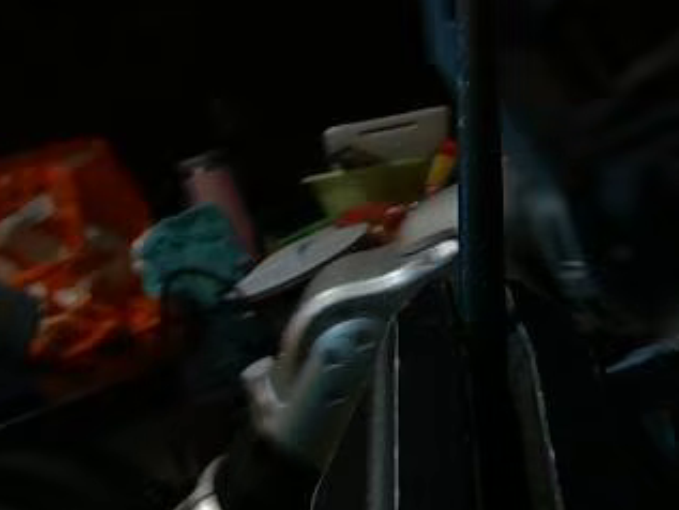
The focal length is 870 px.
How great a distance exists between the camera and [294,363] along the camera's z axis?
255 millimetres

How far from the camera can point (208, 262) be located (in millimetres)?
1094

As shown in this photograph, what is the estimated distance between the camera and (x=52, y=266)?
1.06 metres

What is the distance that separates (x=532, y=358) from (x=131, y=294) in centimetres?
106.4

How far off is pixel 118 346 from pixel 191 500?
814 millimetres

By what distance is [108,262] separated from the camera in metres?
1.08

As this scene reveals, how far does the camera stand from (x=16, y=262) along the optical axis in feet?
3.49

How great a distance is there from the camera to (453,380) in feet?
0.27

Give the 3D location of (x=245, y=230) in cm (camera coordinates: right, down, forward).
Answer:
(-11.8, -3.4, 113.1)

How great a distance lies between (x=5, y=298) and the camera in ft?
3.05

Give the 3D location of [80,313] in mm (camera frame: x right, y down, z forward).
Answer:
(-305, 67, 1065)

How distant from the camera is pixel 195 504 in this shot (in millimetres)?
307

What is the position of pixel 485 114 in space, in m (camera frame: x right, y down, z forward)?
(0.017, -0.017, 0.101)

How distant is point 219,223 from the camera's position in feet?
3.61

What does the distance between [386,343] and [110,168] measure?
3.444ft

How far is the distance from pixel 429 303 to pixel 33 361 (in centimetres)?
101.4

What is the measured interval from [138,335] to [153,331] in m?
0.02
